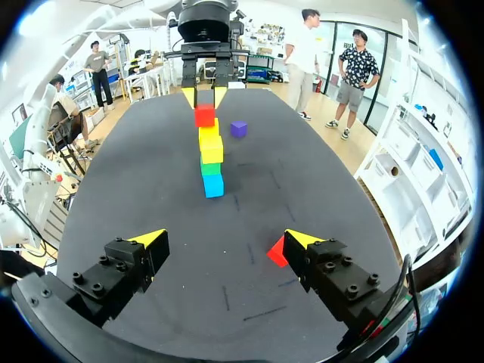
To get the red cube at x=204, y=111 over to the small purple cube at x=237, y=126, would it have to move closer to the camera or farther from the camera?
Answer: farther
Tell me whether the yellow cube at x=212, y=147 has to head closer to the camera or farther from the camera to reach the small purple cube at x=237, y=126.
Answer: farther
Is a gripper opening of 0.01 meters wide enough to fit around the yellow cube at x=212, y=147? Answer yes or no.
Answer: No.
